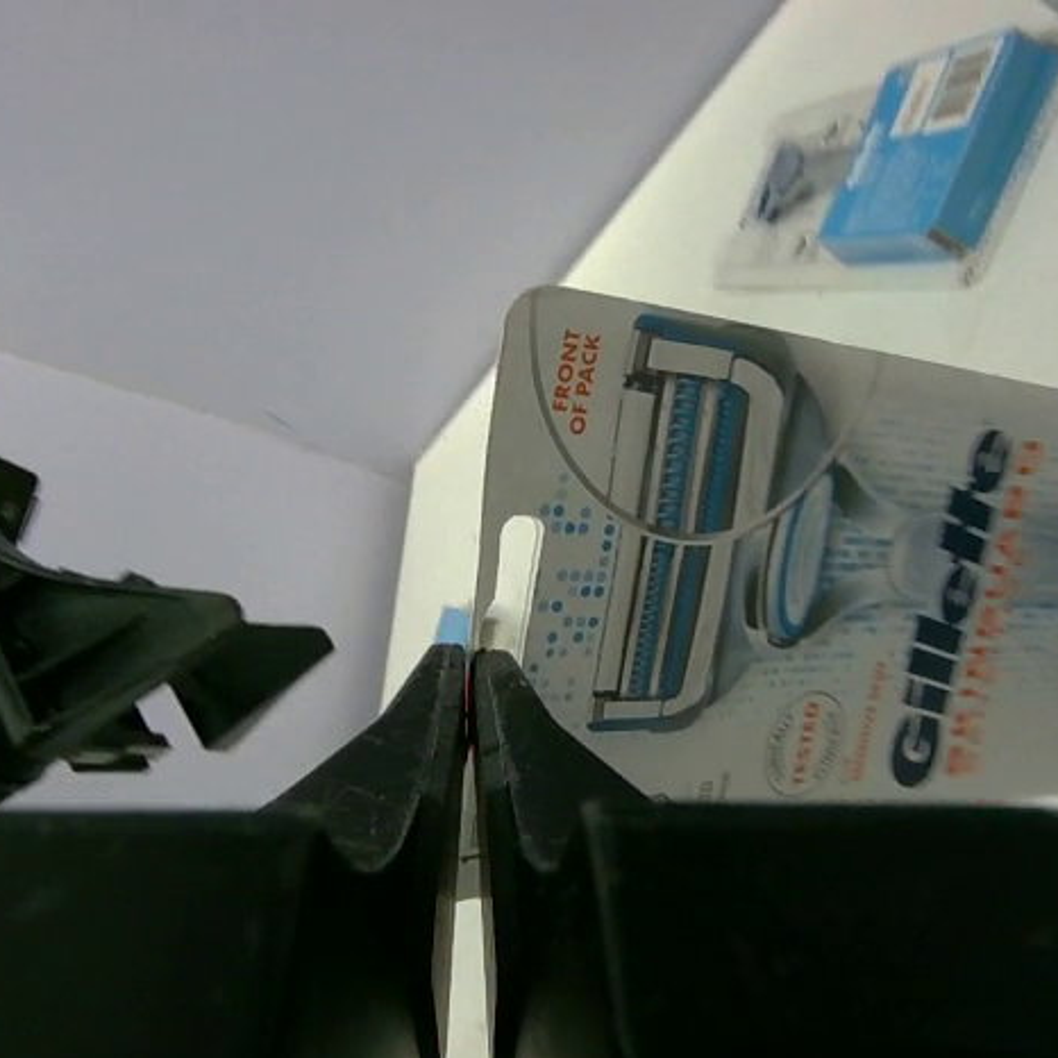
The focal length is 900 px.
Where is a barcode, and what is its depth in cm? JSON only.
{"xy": [959, 91], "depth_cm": 34.2}
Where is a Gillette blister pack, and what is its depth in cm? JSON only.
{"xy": [807, 568], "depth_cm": 17.7}
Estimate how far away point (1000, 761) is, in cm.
21.7
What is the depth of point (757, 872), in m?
0.032
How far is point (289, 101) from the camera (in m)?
0.634
